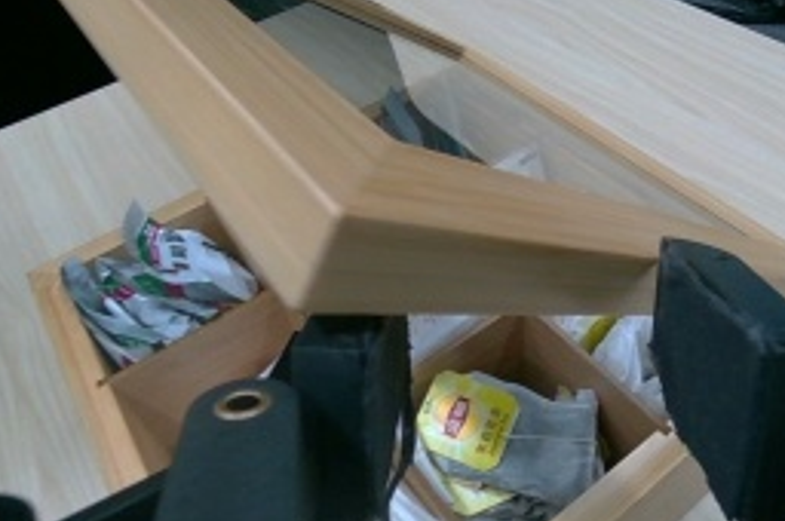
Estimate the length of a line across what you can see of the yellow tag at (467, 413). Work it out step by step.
Physical span ~ 2.7 cm
Opposite edges: (451, 459), (478, 384)
Span in the image = sqrt((478 - 451)**2 + (459 - 384)**2) = 80 px
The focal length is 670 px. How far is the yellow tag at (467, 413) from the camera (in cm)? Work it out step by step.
Depth = focal length * physical span / span in the image = 670 * 2.7 / 80 = 22.6 cm
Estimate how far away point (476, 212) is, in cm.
8.5
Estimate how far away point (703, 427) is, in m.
0.082
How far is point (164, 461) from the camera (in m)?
0.252
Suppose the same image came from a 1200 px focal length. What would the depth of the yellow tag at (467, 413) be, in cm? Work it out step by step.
Depth = focal length * physical span / span in the image = 1200 * 2.7 / 80 = 40.5 cm
